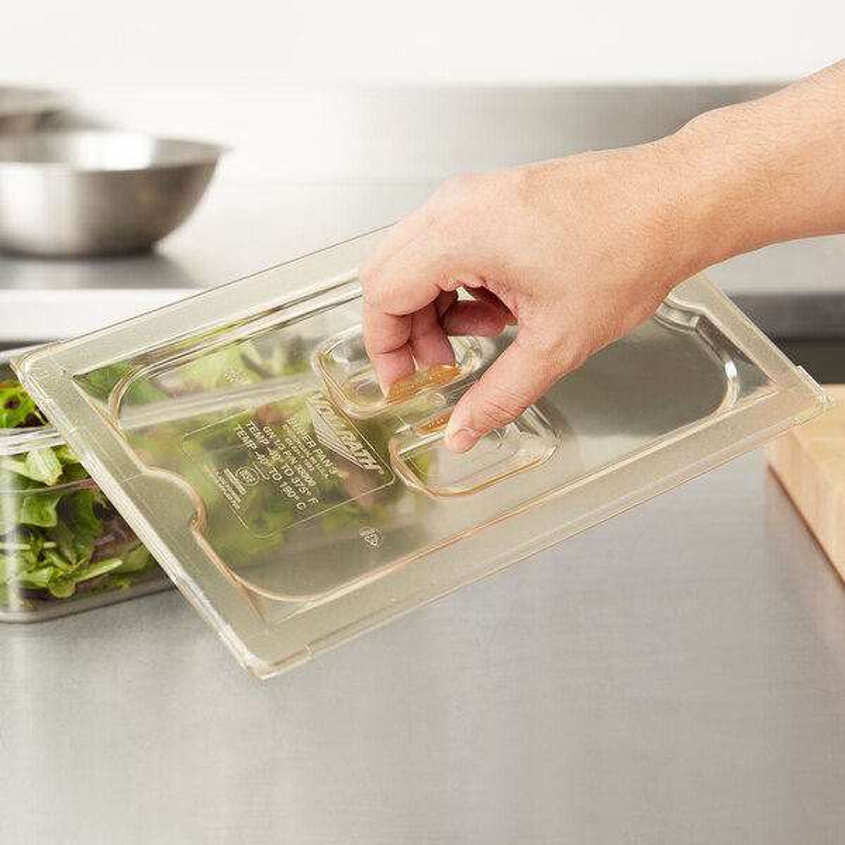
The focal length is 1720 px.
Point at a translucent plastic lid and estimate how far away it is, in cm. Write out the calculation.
Pixel: (378, 469)
Edge pixels: (85, 464), (823, 407)
Size in pixels = √((823 − 85)² + (464 − 407)²) = 740 px
Actual size ≈ 33.5 cm
Depth = focal length × actual size ÷ size in pixels = 1720 × 33.5 ÷ 740 = 77.9 cm
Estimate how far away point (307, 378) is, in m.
0.82
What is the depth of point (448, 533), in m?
0.74
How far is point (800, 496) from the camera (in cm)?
92.6
